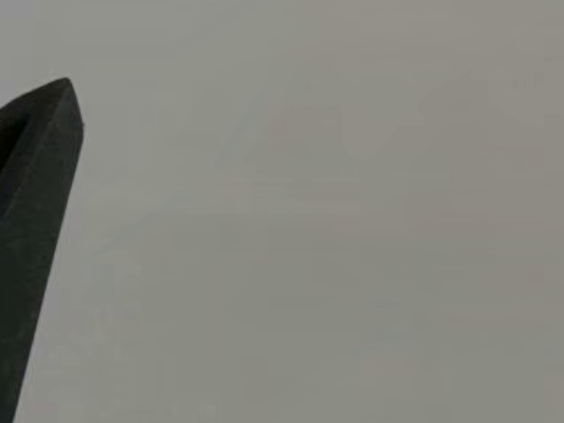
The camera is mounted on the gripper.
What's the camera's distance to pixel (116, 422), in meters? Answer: About 0.203 m
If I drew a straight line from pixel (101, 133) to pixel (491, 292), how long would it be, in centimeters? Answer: About 11.9 cm
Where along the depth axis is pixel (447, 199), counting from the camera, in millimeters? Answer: About 246 mm
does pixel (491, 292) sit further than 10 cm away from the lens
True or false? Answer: True
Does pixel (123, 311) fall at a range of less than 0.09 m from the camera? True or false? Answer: False
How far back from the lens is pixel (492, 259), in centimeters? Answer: About 23.0 cm
